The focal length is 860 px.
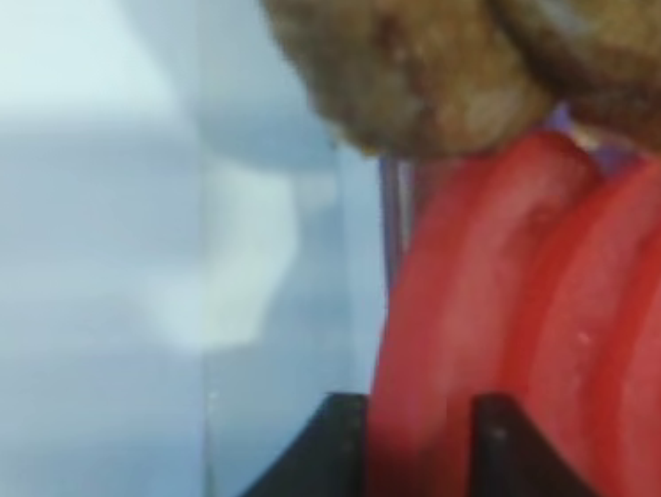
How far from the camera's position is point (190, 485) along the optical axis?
179 mm

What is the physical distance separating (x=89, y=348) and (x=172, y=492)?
0.035 m

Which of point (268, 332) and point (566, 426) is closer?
point (566, 426)

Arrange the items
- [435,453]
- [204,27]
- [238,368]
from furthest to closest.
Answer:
[238,368] > [204,27] > [435,453]

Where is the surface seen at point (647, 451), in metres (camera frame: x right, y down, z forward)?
(0.046, 0.030, 0.122)

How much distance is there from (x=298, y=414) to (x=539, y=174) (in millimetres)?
78

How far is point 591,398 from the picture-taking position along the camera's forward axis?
0.122 meters

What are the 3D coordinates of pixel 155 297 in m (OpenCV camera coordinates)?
(-0.033, 0.009, 0.167)

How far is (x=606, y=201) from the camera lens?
122 mm

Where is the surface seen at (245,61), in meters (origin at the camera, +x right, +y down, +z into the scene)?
(-0.014, -0.032, 0.152)

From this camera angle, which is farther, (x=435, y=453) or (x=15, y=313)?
(x=15, y=313)

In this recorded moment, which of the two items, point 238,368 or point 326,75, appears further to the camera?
point 238,368

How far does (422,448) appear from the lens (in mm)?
107

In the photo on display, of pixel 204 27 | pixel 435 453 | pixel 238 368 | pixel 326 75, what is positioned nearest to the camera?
pixel 326 75

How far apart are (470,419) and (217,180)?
0.231 ft

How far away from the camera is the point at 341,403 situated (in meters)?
0.113

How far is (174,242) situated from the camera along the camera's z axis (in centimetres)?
16.3

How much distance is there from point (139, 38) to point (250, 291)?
49mm

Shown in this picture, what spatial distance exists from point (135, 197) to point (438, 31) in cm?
8.8

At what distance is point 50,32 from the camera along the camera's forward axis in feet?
0.500

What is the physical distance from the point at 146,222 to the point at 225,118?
0.081ft

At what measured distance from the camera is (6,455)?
0.178 m

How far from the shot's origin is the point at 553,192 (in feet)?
0.397
